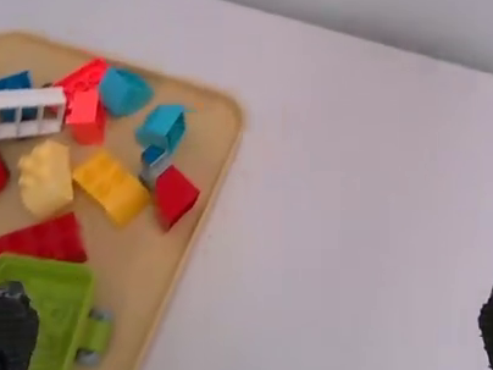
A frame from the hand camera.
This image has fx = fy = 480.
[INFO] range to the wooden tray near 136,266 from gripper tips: 10.5 in.
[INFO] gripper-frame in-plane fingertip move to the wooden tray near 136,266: Left by 3.3 in / down by 6.4 in.
